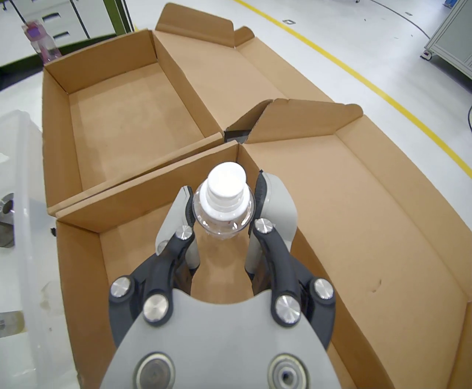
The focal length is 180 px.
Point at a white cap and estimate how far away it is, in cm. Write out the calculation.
Position in the image: (225, 196)
Opposite edges: (217, 165), (230, 220)
Size in pixels = √((230 - 217)² + (220 - 165)²) = 57 px
True size ≈ 3.0 cm
Distance from the camera = focal length × true size / size in pixels = 180 × 3.0 / 57 = 9.5 cm
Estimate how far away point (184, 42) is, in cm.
33.9
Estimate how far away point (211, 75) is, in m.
0.289
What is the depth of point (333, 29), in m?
1.787
